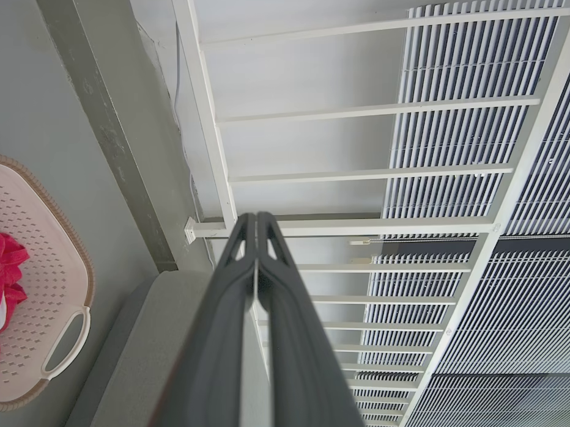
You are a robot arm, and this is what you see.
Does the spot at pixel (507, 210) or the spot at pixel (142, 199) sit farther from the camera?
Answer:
spot at pixel (507, 210)
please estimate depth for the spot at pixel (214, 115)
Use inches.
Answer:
29.7
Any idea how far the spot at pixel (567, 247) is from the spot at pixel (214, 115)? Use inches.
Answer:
47.5
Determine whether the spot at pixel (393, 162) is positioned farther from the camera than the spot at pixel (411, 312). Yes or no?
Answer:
No.
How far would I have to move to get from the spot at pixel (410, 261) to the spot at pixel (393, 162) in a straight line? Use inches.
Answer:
17.3
